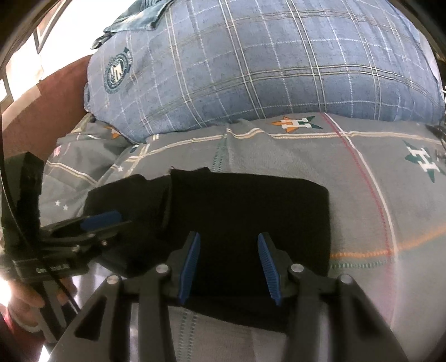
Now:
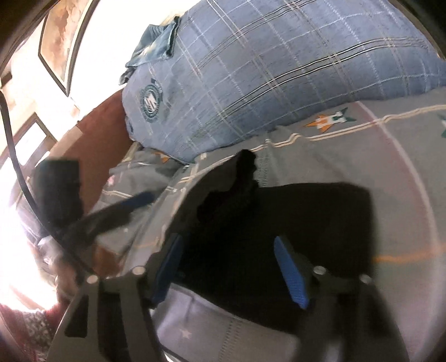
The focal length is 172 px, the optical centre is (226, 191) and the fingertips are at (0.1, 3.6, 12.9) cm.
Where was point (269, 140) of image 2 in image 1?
[231, 130]
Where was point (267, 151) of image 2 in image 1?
[226, 141]
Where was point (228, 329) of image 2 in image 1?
[182, 326]
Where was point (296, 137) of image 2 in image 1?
[257, 132]
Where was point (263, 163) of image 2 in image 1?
[219, 151]
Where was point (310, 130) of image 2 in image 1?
[274, 128]
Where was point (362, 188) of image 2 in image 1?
[322, 188]
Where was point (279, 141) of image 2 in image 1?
[240, 133]
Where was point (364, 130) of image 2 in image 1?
[329, 138]
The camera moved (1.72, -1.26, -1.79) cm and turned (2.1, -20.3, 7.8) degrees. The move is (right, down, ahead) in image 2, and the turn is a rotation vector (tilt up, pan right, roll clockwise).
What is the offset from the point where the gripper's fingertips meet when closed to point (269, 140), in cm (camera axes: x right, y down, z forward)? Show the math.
Match in image 1: (231, 130)
Lens distortion: too large to triangulate
Depth: about 31.6 cm
Right of the camera: about 8.4 cm
Down from the camera: about -9.9 cm
Offset = (right, down, depth) - fingertips = (8.4, -9.9, 31.6) - (0.1, 3.6, 12.9) = (8.3, -13.5, 18.7) cm
Between the fingers? no
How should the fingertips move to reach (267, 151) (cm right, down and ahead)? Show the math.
Match in image 1: (226, 141)
Lens distortion: too large to triangulate
Depth: about 29.7 cm
Right of the camera: about 7.3 cm
Down from the camera: about -7.1 cm
Offset = (right, down, depth) - fingertips = (7.3, -7.1, 29.7) - (0.1, 3.6, 12.9) = (7.2, -10.7, 16.8) cm
Between the fingers? no
